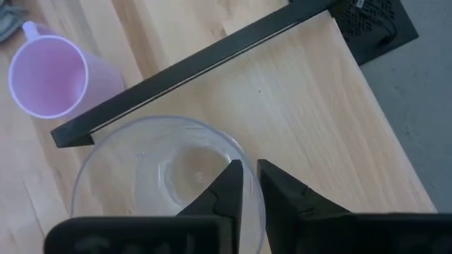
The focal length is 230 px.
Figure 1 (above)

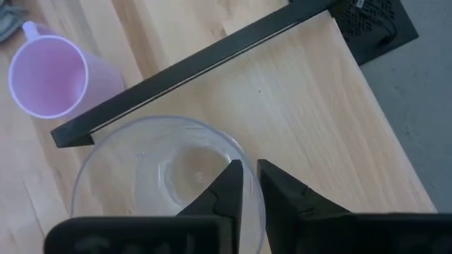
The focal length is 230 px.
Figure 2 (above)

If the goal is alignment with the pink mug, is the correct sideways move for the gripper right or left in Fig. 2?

left

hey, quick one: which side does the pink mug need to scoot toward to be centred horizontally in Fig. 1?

right

